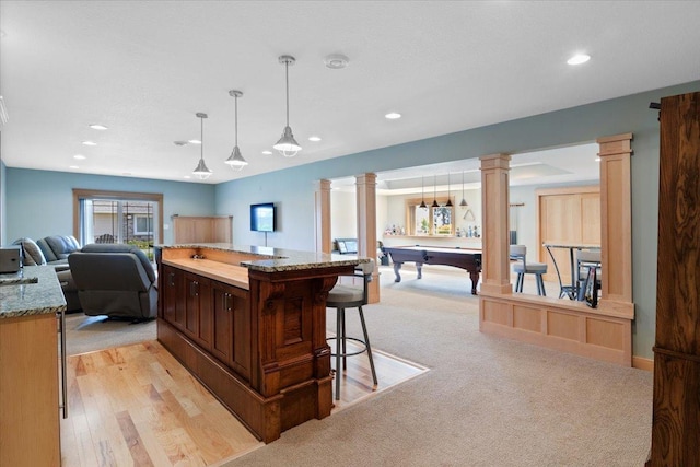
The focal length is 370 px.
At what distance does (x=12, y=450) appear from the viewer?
1.43 m

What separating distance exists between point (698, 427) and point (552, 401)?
1342mm

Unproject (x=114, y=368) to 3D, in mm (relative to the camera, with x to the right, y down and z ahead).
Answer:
(-2056, 1173, 3234)

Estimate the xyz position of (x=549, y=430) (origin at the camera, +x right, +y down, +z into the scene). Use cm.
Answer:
(122, 120, 227)

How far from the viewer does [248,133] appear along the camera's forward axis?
464 cm

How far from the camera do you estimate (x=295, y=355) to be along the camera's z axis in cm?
234

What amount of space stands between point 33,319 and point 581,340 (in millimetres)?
4126

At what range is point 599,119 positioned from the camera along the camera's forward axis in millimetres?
3473

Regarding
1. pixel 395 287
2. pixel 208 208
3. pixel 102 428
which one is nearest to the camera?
pixel 102 428

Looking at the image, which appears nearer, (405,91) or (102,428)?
(102,428)

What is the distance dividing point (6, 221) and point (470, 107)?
862 cm

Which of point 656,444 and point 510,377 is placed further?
point 510,377

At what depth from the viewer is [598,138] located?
347 cm

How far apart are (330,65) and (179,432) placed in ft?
8.53

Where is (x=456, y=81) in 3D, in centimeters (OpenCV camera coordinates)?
(86, -123, 300)

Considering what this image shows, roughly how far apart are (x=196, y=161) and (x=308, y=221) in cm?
225

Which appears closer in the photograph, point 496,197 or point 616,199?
point 616,199

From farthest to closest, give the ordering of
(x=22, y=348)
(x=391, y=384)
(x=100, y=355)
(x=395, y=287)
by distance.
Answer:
(x=395, y=287)
(x=100, y=355)
(x=391, y=384)
(x=22, y=348)

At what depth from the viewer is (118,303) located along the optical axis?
455 centimetres

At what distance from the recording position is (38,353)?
4.80 ft

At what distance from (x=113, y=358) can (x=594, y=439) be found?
388cm

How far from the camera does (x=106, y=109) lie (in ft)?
12.1

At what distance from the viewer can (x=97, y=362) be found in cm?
337
